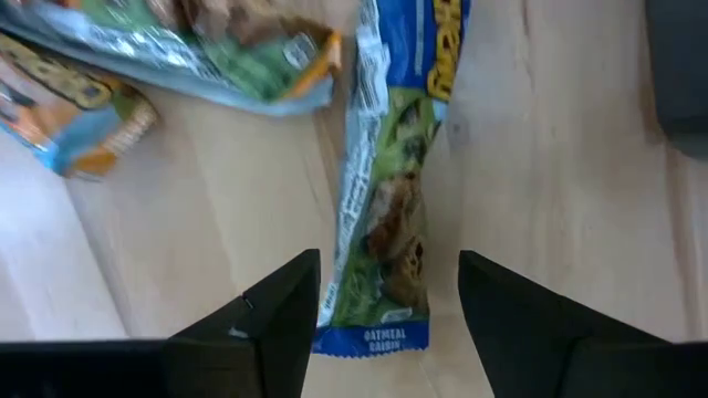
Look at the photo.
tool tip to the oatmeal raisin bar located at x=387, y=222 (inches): 0.5
